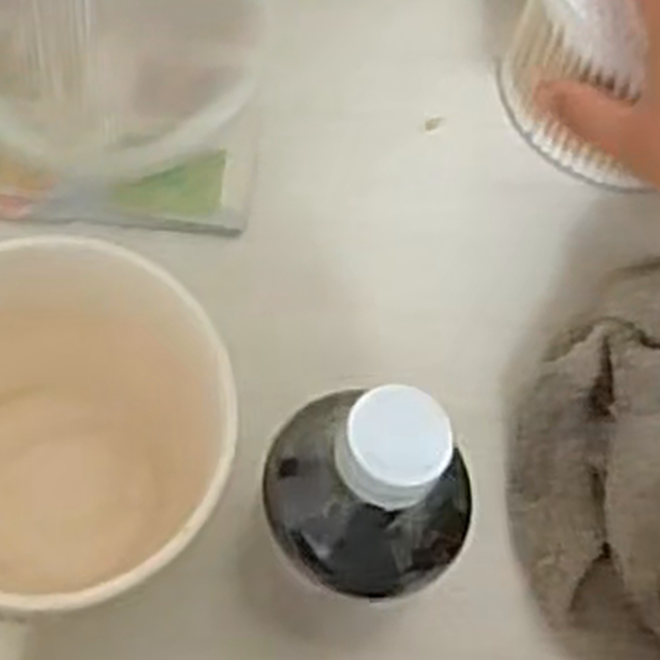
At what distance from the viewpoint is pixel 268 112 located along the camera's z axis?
1.522 feet

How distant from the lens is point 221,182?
454 mm

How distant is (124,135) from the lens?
0.45m

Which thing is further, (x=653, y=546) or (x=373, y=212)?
(x=373, y=212)

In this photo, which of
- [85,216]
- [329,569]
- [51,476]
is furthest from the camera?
[85,216]

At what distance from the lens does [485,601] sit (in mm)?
409

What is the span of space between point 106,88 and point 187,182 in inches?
2.11

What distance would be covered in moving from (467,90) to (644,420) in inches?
6.49

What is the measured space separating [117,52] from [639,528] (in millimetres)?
266

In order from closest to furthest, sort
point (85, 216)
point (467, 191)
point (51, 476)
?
1. point (51, 476)
2. point (85, 216)
3. point (467, 191)

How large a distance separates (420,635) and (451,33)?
24.8cm

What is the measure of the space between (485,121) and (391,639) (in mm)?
213

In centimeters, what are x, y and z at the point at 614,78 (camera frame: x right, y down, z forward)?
(10.3, -9.3, 42.2)

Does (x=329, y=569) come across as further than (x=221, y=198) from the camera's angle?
No

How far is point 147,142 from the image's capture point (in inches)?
17.85

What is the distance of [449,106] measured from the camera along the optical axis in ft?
1.60

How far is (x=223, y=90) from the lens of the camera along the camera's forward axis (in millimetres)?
464

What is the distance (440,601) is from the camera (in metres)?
0.41

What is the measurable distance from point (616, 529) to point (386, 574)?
10.7cm

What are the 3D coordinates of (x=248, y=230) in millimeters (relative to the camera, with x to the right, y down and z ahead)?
(-33, -40, 453)

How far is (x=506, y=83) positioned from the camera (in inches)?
19.27

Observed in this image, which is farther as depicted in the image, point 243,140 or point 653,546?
point 243,140

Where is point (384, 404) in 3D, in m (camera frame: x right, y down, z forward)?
(0.013, 0.017, 0.285)
